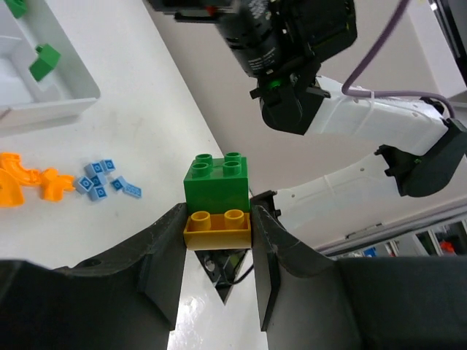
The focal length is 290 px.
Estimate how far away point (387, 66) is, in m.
0.68
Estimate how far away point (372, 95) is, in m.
0.35
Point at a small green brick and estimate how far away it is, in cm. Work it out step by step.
Position in the image: (46, 62)
Edges: (31, 72), (54, 49)
Apparent size = sqrt((54 - 31)^2 + (72 - 49)^2) = 33 px
Real size: about 4.0 cm
Distance = focal length * real size / apparent size = 290 * 4.0 / 33 = 35.2 cm
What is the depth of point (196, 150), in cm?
66.1
